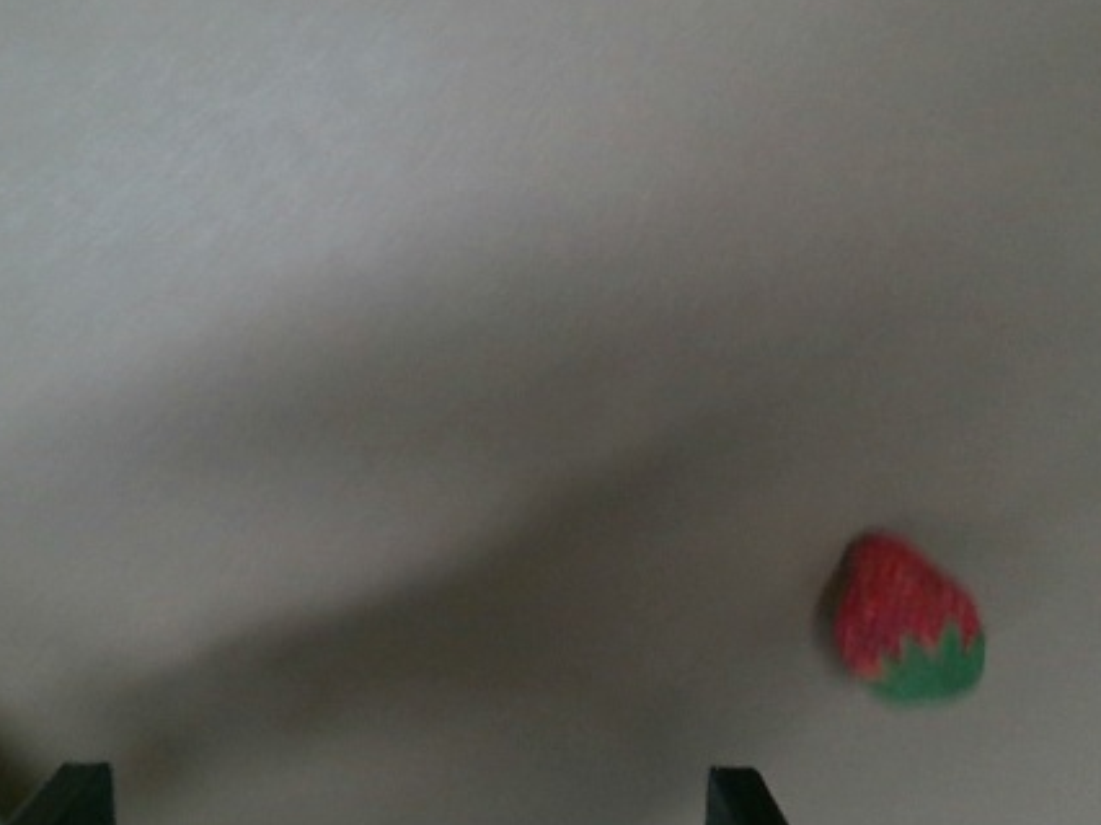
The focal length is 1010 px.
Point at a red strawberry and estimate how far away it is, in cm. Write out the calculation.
Location: (908, 624)
Opposite edges: (909, 544), (909, 699)
Span in pixels = 699 - 544 = 155 px
True span ≈ 3.5 cm
Distance from the camera = focal length × true span / span in pixels = 1010 × 3.5 / 155 = 22.8 cm
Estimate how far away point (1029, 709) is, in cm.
25.0
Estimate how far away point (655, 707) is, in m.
0.238
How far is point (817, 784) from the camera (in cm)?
24.6
